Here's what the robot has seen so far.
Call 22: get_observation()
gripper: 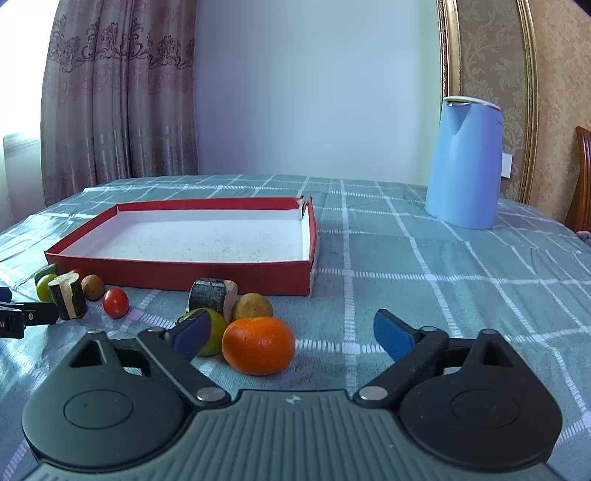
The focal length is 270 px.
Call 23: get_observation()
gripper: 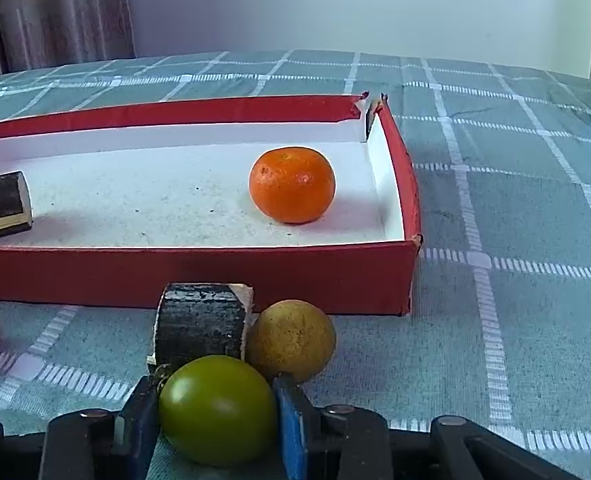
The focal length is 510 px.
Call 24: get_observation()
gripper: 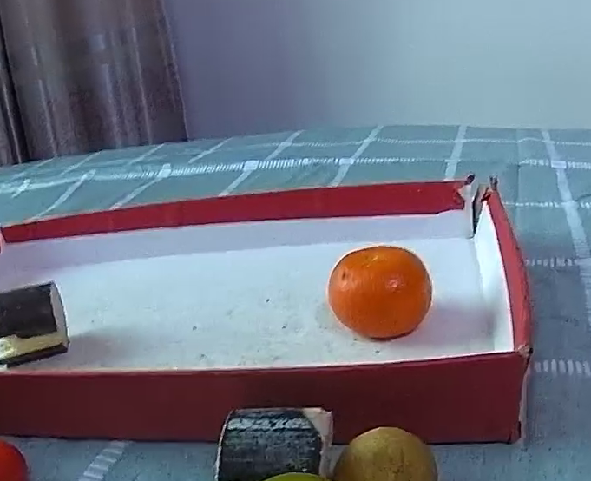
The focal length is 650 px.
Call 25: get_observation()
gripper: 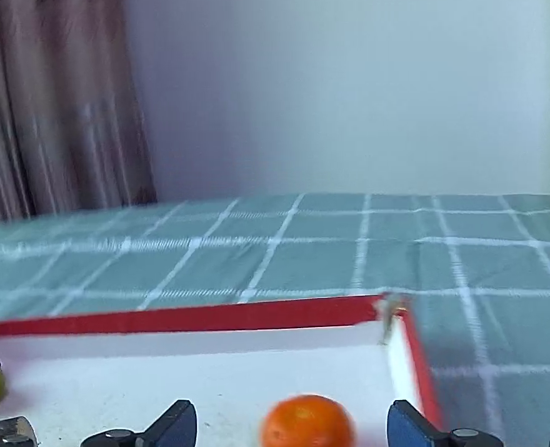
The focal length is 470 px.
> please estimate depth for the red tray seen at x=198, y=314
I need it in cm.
30.6 centimeters.
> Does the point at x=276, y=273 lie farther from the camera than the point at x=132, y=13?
Nope.
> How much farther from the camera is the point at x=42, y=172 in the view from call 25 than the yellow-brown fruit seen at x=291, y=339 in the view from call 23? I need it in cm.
90.3 centimeters.
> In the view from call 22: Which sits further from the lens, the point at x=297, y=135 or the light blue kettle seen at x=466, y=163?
The point at x=297, y=135.
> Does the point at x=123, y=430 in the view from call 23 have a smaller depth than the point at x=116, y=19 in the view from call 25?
Yep.
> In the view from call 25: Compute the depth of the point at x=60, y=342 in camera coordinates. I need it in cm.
31.9 centimeters.
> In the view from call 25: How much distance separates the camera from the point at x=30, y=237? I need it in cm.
64.1 centimeters.
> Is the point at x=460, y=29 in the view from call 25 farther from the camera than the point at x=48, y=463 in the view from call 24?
Yep.
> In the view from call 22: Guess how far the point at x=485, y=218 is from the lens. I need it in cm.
40.6 centimeters.
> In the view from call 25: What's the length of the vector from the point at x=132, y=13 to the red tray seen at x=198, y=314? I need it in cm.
125.9 centimeters.
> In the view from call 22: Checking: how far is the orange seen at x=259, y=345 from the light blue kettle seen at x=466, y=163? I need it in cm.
44.4 centimeters.
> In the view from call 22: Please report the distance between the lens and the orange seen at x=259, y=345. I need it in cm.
14.7 centimeters.
